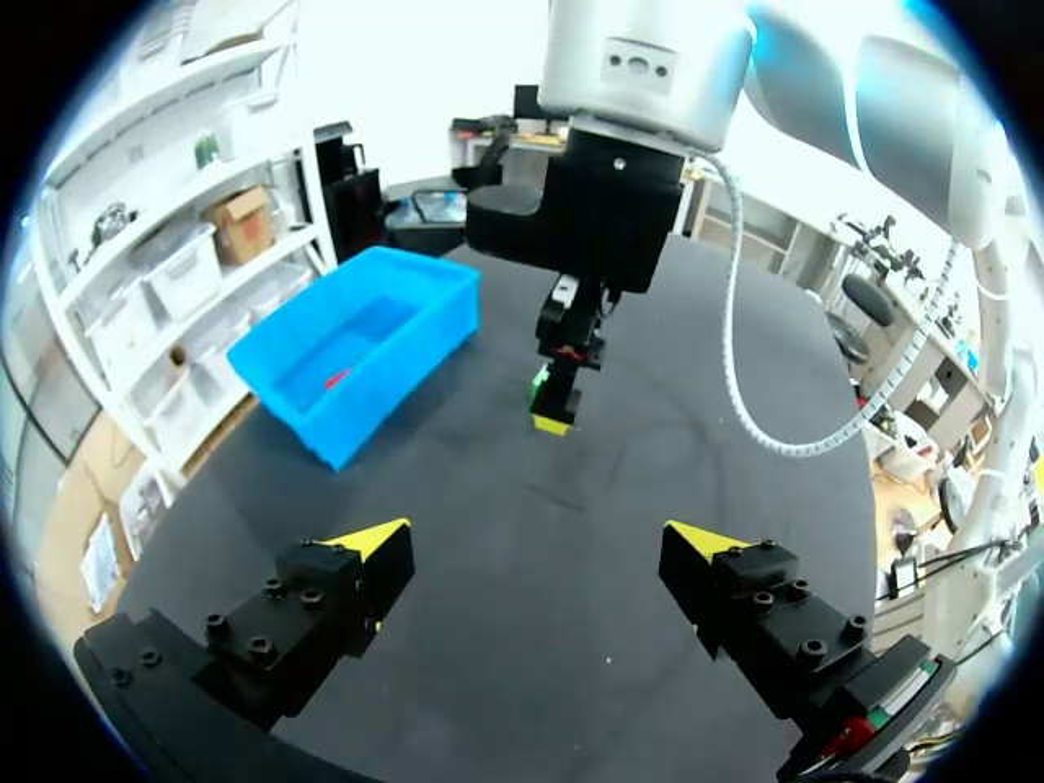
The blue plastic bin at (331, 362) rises 2.8 in from the table.
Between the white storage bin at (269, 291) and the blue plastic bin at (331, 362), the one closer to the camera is the blue plastic bin.
